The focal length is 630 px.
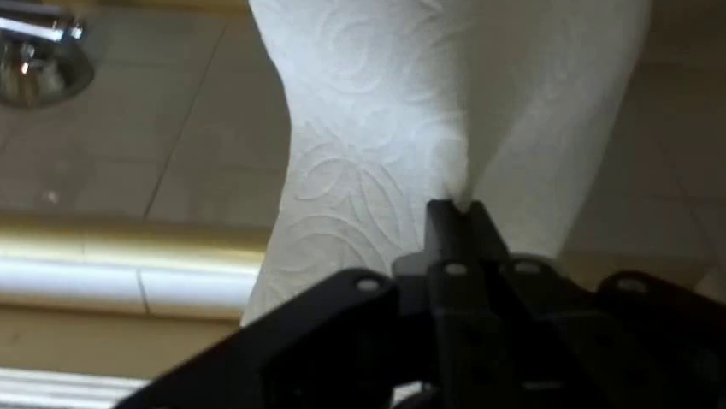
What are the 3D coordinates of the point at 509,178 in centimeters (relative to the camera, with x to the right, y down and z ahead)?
(4.0, -0.7, 17.6)

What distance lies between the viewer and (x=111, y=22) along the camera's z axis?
0.539m

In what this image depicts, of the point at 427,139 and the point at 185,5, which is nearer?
the point at 427,139

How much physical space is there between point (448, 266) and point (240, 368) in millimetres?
50

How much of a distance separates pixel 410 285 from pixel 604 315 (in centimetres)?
3.9

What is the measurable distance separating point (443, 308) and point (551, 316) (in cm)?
1.8

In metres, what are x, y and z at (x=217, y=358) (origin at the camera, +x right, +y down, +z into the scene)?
(-0.023, 0.024, 0.099)

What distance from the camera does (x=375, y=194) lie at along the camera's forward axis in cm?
18.4

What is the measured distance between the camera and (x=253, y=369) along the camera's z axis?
9.6cm

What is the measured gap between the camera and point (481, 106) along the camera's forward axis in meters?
0.165

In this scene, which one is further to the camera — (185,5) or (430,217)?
(185,5)

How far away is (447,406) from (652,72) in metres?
0.540

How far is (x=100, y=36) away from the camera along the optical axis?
0.525 meters

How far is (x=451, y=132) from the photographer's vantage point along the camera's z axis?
16.4cm

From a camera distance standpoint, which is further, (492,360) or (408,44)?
(408,44)

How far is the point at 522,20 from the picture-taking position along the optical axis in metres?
0.160

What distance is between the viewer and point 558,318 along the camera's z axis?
0.106 meters

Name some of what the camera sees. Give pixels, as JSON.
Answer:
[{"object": "embossed napkin", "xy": [359, 38]}]
